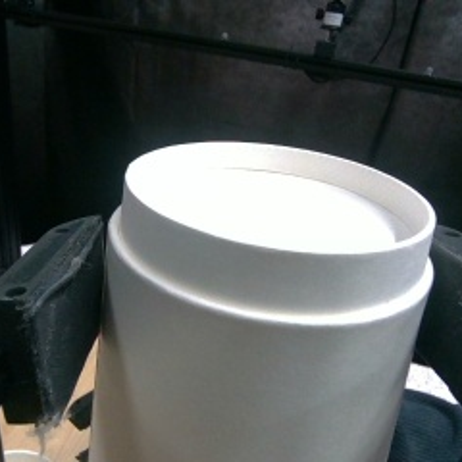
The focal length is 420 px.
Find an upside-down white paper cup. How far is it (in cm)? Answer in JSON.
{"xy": [264, 318], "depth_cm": 6.4}
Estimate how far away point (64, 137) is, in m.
1.46
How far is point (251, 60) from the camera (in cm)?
106.7
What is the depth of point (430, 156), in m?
1.08
